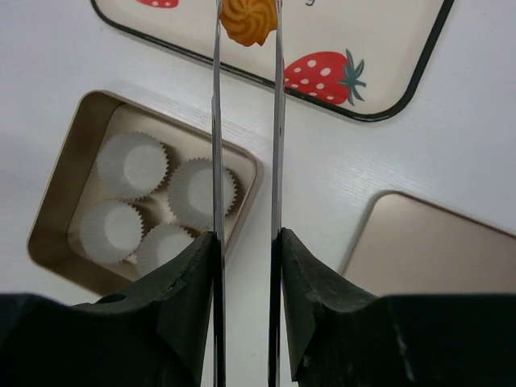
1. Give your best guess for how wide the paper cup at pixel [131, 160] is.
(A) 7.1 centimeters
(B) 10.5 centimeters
A
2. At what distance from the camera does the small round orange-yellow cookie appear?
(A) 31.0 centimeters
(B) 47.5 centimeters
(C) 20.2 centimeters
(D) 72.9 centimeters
C
